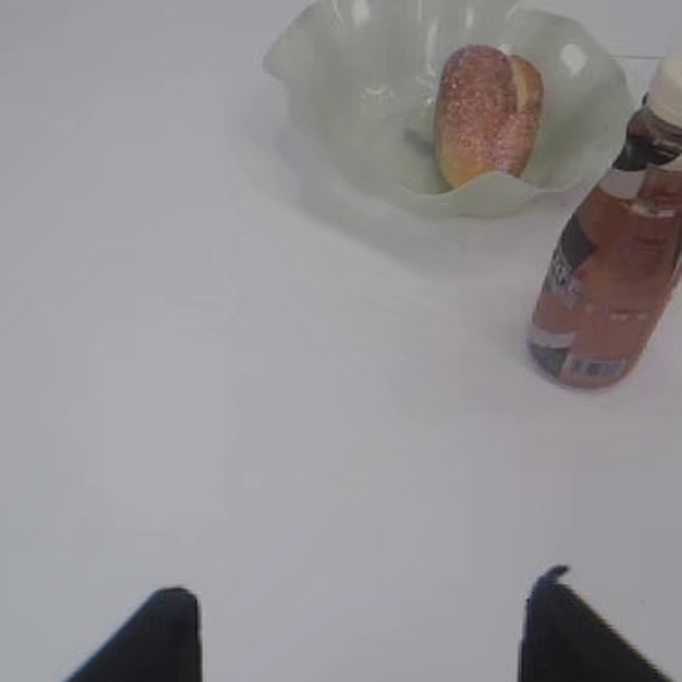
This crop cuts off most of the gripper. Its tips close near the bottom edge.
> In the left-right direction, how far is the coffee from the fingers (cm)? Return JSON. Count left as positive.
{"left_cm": -11.6}
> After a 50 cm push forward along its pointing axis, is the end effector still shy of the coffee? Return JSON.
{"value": false}
